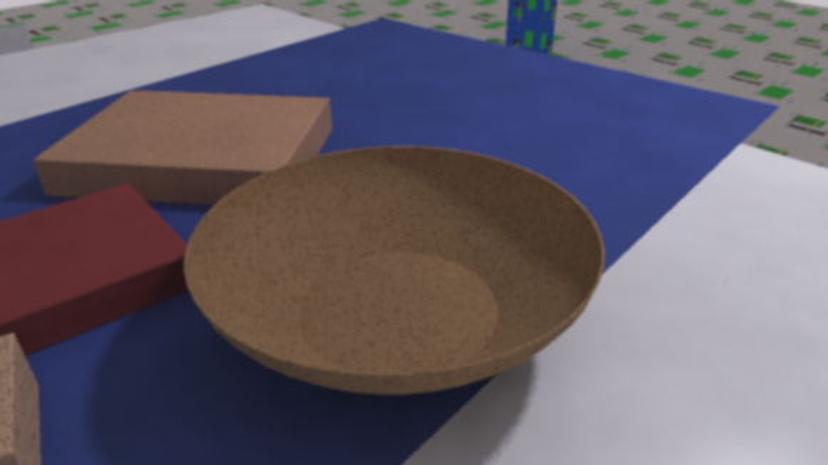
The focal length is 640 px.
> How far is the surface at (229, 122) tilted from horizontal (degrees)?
0
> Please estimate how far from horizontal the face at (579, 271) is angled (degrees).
53
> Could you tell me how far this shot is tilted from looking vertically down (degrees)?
58
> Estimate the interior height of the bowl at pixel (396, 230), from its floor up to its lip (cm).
4.0
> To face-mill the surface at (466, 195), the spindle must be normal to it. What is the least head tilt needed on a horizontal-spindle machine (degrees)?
43
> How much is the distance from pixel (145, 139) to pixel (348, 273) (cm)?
17.8
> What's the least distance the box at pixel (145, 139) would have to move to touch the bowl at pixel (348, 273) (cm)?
3.9
